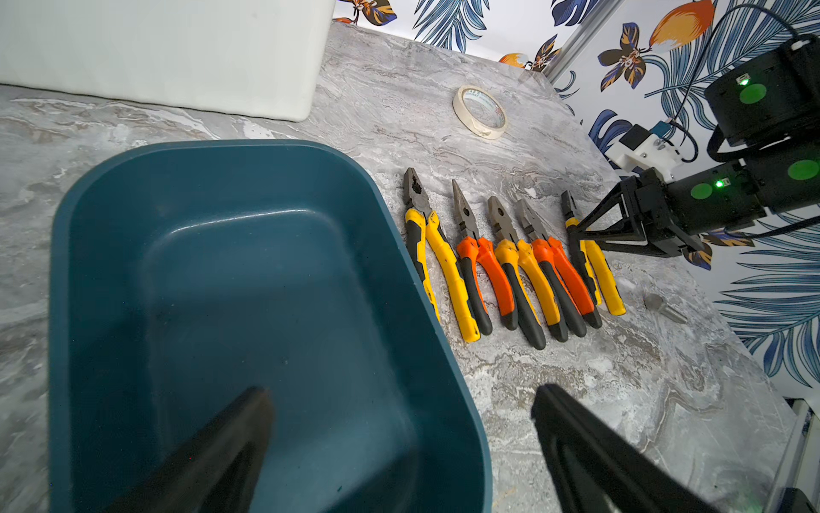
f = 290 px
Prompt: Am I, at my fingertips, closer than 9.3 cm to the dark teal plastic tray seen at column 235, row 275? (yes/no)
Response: no

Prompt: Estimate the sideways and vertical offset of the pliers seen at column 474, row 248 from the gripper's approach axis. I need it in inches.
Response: right: 2.8 in, down: 1.8 in

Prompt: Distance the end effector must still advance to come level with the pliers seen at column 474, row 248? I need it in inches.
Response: about 7.6 in

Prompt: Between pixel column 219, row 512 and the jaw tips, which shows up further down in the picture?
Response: pixel column 219, row 512

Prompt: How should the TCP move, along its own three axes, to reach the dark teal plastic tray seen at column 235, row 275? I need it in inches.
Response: left: 4.7 in, down: 0.8 in, forward: 4.2 in

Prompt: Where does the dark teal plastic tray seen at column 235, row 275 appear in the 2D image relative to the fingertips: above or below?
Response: above

